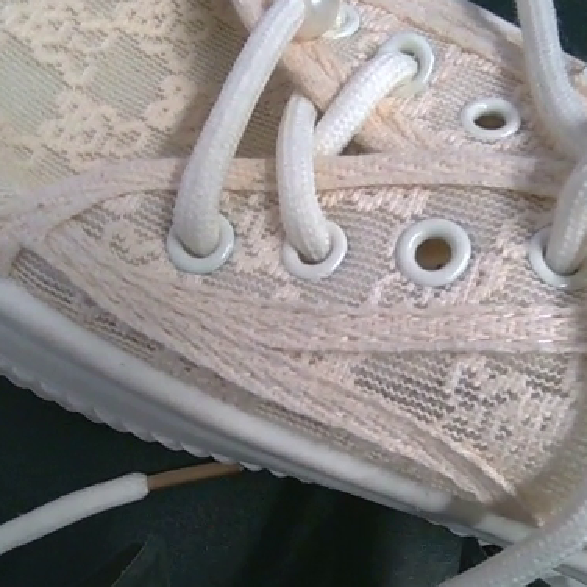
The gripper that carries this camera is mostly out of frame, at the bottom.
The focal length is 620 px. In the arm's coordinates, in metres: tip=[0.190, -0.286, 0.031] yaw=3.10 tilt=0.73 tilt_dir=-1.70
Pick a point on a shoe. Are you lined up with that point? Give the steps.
Shoe: at (486, 298)
Spot straight below the gripper: (303, 572)
Offset right in the image ≈ 0.018 m
Offset up in the image ≈ 0.034 m
Image right, in the arm's axes = (cos(yaw), sin(yaw)) = (cos(3.10), sin(3.10)) = (-0.999, 0.042)
Image up, in the arm's axes = (-sin(yaw), cos(yaw)) = (-0.042, -0.999)
Move = offset right × image right + offset up × image up = 0.018 × (-0.999, 0.042) + 0.034 × (-0.042, -0.999) = (-0.019, -0.033) m
Target = tip + move = (0.190, -0.286) + (-0.019, -0.033) = (0.171, -0.319) m
Length of the move = √((-0.019)² + (-0.033)²) = 0.038 m
Lined up (within 0.02 m)? 0.038 ≥ 0.02, so no
